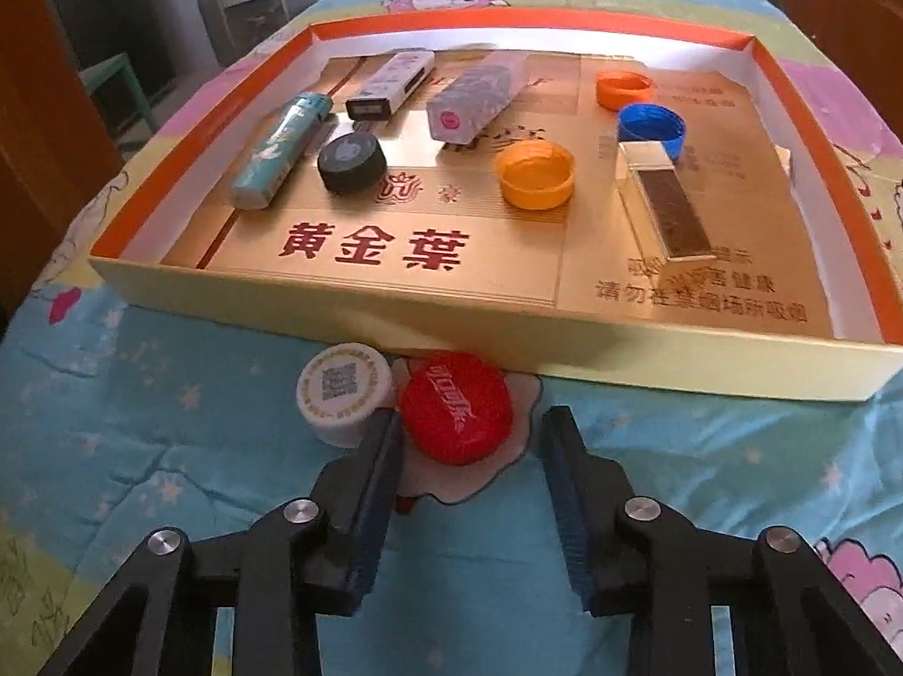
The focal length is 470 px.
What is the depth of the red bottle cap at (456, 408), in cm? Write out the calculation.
True size ≈ 3.1 cm
Opposite edges: (439, 355), (474, 461)
Size in the image = √((474 - 439)² + (461 - 355)²) = 112 px
Distance from the camera = focal length · true size / size in the image = 470 · 3.1 / 112 = 13.0 cm
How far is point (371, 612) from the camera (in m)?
0.099
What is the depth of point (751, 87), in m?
0.223
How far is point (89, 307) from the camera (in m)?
0.175
